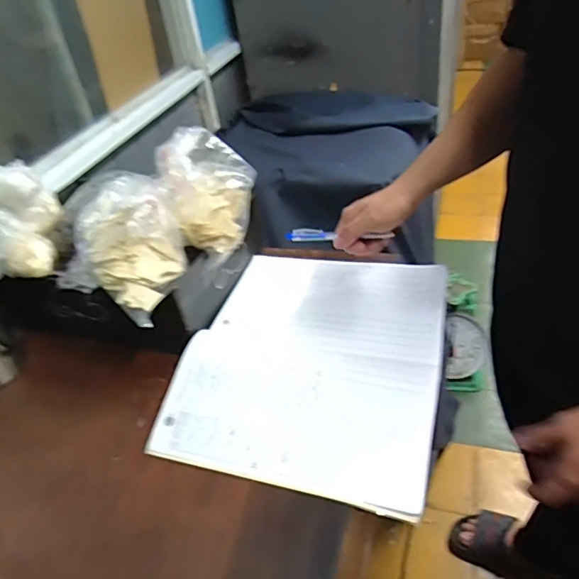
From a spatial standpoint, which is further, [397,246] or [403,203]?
[397,246]

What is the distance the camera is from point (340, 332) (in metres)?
0.642

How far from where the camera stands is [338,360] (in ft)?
1.940

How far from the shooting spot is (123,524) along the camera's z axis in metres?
0.495

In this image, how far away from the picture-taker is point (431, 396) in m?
0.544

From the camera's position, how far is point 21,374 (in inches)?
26.94

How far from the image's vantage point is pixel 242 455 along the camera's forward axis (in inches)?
20.89

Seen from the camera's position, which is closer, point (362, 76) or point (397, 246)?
point (397, 246)

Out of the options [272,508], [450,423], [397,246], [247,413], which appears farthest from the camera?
[450,423]

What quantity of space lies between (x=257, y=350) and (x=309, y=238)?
16.3cm

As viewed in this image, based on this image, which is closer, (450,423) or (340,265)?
(340,265)

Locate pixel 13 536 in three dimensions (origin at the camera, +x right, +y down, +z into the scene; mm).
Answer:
(-275, 245, 504)

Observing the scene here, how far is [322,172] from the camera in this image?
3.745 ft

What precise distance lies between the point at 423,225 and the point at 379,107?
345mm

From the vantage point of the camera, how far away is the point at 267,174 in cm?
116.9

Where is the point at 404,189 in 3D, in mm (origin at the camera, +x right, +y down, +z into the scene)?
(139, -122, 615)

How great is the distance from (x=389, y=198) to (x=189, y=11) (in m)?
0.862

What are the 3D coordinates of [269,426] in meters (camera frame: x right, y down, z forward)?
(-0.022, 0.147, 0.544)

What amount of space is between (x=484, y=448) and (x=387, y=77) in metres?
1.043

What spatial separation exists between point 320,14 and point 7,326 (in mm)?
1157

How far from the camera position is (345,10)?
4.475ft

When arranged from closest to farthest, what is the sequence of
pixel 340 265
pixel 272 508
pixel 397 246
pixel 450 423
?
pixel 272 508, pixel 340 265, pixel 397 246, pixel 450 423

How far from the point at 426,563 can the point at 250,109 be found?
1.262 meters
